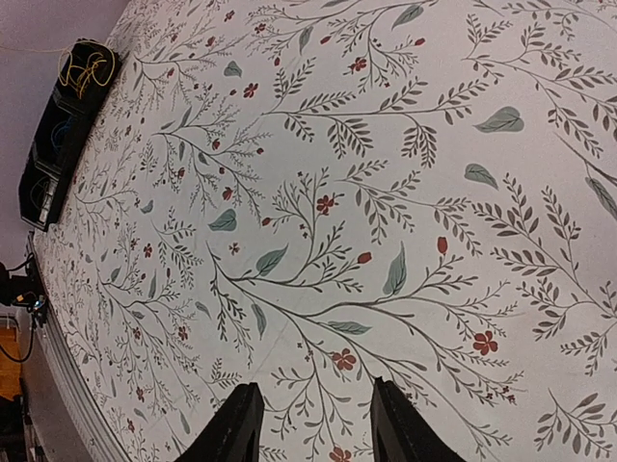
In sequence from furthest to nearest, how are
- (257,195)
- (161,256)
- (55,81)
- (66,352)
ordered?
(55,81)
(66,352)
(161,256)
(257,195)

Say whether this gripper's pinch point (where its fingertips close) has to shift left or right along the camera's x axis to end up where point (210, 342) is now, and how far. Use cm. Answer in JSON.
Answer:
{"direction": "left", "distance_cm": 8.7}

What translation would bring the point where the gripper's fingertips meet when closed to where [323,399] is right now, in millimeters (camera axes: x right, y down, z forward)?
(8, 66, 112)

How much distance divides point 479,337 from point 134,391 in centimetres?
36.6

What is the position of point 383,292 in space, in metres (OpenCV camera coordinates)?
(0.046, 0.039, 0.198)

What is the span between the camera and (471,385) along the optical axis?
0.161 metres

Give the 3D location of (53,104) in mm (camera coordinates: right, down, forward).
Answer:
(-546, -265, 517)

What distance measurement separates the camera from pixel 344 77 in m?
0.236

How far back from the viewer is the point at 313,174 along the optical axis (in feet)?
0.777

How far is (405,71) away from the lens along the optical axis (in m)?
0.211

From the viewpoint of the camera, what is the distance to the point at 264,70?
28.2 cm

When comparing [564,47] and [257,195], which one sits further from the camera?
[257,195]

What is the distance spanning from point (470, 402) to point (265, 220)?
19.3 centimetres

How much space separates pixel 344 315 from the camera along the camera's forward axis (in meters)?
0.209

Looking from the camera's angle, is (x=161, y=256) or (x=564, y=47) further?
(x=161, y=256)

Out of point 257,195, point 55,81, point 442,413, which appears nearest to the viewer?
point 442,413

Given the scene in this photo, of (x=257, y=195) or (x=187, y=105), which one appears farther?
(x=187, y=105)

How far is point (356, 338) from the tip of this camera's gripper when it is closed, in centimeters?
11.4

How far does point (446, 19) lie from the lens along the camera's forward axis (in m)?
0.198

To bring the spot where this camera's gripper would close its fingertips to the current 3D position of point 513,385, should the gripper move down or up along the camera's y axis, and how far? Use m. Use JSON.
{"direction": "down", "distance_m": 0.037}

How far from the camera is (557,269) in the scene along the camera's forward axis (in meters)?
0.147

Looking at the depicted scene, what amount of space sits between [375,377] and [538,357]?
101mm

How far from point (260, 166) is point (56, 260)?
1.725 ft

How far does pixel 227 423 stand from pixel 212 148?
0.271 metres

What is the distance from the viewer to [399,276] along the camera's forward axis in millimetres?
194

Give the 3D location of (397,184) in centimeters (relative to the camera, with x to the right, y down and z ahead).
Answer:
(5.6, -2.8, 20.4)

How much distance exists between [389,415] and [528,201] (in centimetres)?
15.1
